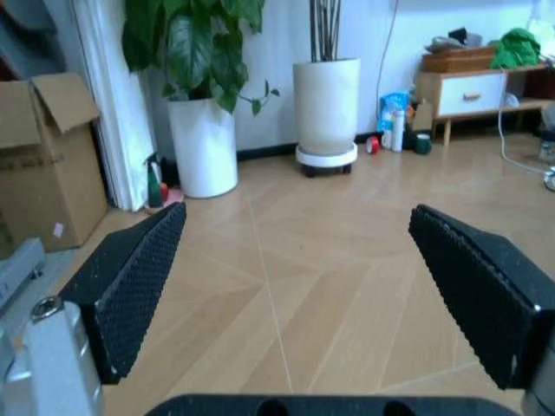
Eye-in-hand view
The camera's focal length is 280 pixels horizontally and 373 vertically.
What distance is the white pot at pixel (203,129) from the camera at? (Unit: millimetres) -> 1488 mm
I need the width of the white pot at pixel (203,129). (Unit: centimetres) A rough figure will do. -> 33 cm
